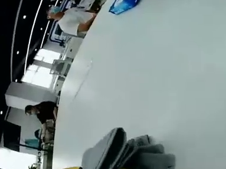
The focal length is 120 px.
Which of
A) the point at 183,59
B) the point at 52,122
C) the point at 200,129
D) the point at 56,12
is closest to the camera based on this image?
the point at 200,129

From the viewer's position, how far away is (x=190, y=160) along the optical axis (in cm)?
9.0

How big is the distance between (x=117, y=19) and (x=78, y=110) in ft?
1.302

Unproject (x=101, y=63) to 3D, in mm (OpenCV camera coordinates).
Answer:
(-39, -71, 421)

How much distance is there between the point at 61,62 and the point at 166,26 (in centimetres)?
280.6

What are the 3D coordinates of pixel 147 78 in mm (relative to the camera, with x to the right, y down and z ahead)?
(56, -11, 199)

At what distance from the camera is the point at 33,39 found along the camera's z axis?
4344 millimetres

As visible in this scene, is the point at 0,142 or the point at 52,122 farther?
the point at 0,142

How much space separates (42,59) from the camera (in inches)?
189.96

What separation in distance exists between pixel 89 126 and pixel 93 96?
0.318ft

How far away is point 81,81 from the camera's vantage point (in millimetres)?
593

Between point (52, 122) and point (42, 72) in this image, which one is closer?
point (52, 122)

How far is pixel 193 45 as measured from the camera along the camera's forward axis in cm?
13.6

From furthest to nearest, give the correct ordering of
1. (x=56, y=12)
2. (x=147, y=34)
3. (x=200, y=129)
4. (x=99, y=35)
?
(x=56, y=12), (x=99, y=35), (x=147, y=34), (x=200, y=129)

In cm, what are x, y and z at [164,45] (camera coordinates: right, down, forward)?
(8.4, -6.6, 18.6)

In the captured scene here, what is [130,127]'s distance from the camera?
19.2 cm

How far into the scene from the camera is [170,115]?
0.137 metres

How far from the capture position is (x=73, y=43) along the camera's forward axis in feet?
8.371

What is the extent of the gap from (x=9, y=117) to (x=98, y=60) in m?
4.564

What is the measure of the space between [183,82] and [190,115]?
4.1cm

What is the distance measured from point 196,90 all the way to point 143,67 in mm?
111

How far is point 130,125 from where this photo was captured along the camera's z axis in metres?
0.194
